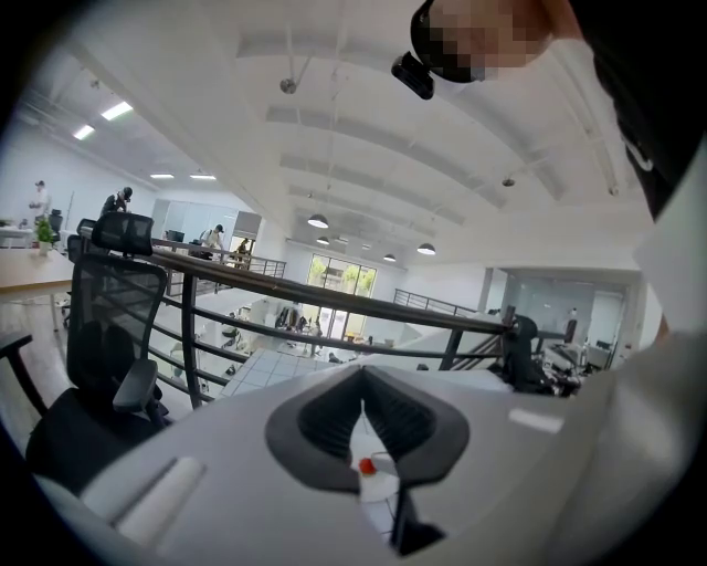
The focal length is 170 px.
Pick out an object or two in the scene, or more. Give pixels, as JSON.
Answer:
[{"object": "far-off strawberry", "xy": [366, 468]}]

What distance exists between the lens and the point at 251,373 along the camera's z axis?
0.40m

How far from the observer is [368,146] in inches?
110.15

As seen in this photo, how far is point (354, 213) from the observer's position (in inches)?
235.68

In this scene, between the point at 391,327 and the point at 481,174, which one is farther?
the point at 391,327

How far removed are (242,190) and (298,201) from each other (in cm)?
296.2

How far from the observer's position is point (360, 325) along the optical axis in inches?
288.94

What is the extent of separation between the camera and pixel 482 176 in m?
2.64

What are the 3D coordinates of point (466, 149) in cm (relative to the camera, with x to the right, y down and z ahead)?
(195.1, -236.5, 215.9)

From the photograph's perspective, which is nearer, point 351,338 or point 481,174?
point 481,174

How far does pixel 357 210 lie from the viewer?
527.0 centimetres

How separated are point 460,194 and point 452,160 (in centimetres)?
113.1

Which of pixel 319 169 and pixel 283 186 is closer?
pixel 319 169

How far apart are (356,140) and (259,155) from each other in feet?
6.89

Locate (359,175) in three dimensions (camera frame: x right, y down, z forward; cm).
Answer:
(7.6, -282.6, 392.1)

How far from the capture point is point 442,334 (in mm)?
2622

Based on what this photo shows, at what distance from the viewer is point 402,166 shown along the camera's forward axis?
10.428 ft

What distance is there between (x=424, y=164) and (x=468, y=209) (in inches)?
87.34
